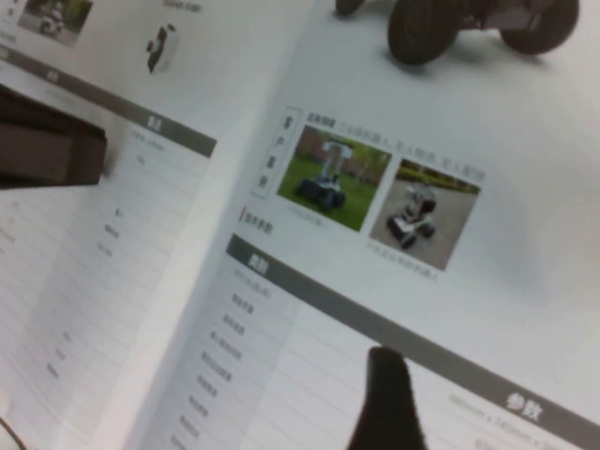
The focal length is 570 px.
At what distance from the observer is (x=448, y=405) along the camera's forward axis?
17.0cm

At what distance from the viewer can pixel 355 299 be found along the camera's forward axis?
190mm

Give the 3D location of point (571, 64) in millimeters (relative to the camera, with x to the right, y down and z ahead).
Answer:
(83, -52, 173)

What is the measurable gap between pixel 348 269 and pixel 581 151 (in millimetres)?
79

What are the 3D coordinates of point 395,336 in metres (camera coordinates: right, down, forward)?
(0.031, 0.031, 0.181)

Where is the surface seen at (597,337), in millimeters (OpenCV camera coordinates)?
(82, 28, 157)

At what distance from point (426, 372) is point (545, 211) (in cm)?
6.0

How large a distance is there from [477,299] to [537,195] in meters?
0.04

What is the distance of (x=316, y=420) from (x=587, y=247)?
0.10m

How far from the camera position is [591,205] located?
0.16m

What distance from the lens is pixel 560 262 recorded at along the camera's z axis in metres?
0.16

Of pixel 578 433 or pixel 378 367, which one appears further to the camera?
pixel 578 433

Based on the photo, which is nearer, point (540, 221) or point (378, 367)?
point (378, 367)

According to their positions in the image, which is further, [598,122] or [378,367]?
[598,122]

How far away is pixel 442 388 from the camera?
6.77 inches

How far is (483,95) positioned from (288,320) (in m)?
0.10

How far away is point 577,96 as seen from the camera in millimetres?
172

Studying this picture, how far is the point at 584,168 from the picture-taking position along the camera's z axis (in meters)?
0.17

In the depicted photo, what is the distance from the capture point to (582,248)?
162 millimetres

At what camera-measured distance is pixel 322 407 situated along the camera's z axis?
0.620 ft

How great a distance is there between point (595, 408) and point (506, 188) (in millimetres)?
66
